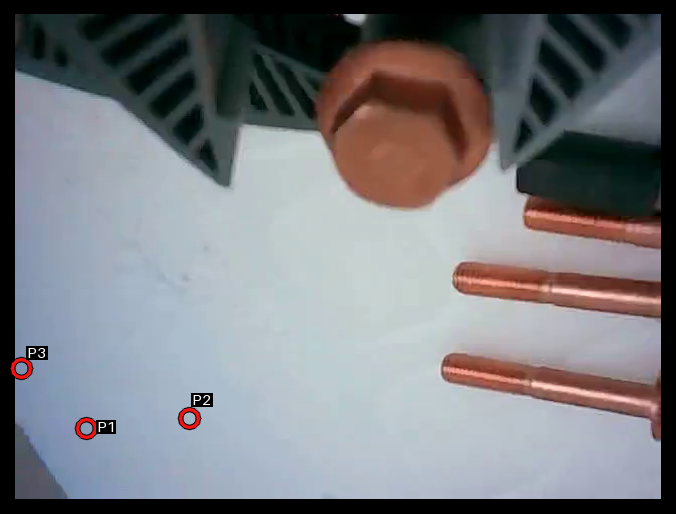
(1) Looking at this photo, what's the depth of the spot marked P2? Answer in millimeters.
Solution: 223 mm
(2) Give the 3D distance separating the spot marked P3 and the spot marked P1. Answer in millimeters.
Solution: 43 mm
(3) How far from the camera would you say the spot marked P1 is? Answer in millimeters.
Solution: 214 mm
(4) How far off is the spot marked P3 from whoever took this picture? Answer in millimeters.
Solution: 218 mm
